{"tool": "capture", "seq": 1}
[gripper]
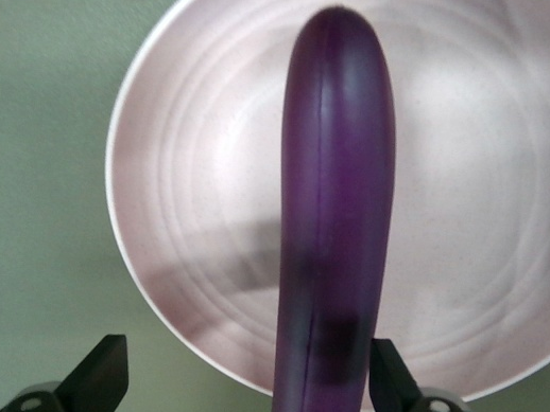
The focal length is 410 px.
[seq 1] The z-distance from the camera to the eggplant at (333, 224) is 11.5 cm.
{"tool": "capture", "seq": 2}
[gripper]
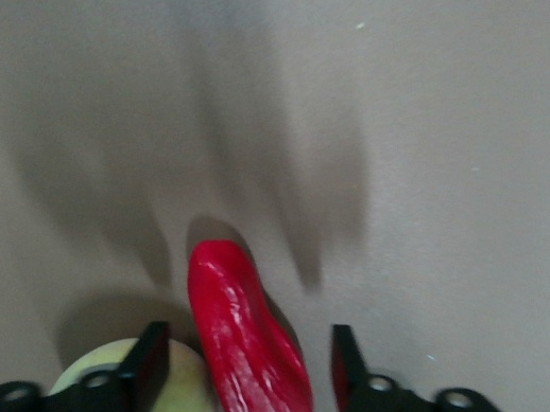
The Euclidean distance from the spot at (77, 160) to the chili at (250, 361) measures 10.5 cm.
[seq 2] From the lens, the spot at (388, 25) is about 15.0 cm away.
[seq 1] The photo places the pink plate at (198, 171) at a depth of 17.3 cm.
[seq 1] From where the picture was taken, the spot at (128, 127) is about 15.6 cm away.
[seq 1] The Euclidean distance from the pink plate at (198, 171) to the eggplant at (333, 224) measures 7.8 cm.
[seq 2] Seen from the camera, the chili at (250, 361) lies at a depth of 15.5 cm.
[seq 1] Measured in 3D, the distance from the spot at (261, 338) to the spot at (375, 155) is 12.2 cm.
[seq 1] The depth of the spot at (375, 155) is 11.0 cm.
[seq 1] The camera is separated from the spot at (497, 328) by 17.3 cm.
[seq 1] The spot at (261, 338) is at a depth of 19.8 cm.
